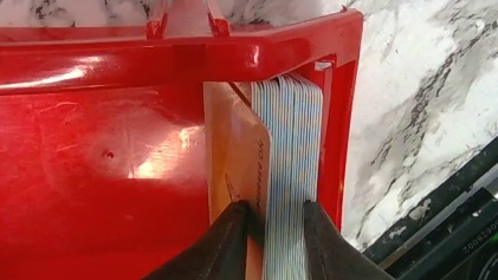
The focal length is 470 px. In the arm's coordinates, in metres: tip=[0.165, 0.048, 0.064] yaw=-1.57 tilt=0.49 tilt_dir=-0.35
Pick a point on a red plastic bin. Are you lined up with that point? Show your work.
Red plastic bin: pixel (60, 149)
Spot straight below the gripper: (278, 214)
Error right in the picture ≈ -0.078 m
Error up in the picture ≈ 0.009 m
Picture right, in the arm's axes = (cos(yaw), sin(yaw)) = (cos(-1.57), sin(-1.57)) = (0.001, -1.000)
Picture up, in the arm's axes = (-sin(yaw), cos(yaw)) = (1.000, 0.001)
Move = error right × picture right + error up × picture up = -0.078 × (0.001, -1.000) + 0.009 × (1.000, 0.001) = (0.009, 0.078) m
Goal = tip + move = (0.165, 0.048) + (0.009, 0.078) = (0.174, 0.126) m
Distance to move = √(0.009² + 0.078²) = 0.079 m
Lined up (within 0.02 m)? 0.079 ≥ 0.02, so no
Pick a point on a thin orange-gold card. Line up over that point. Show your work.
Thin orange-gold card: pixel (237, 132)
Spot straight below the gripper: (278, 214)
Error right in the picture ≈ -0.011 m
Error up in the picture ≈ 0.025 m
Picture right, in the arm's axes = (cos(yaw), sin(yaw)) = (cos(-1.57), sin(-1.57)) = (0.001, -1.000)
Picture up, in the arm's axes = (-sin(yaw), cos(yaw)) = (1.000, 0.001)
Move = error right × picture right + error up × picture up = -0.011 × (0.001, -1.000) + 0.025 × (1.000, 0.001) = (0.025, 0.011) m
Goal = tip + move = (0.165, 0.048) + (0.025, 0.011) = (0.190, 0.059) m
Distance to move = √(0.025² + 0.011²) = 0.027 m
Lined up to begin with (within 0.02 m)? 0.027 ≥ 0.02, so no
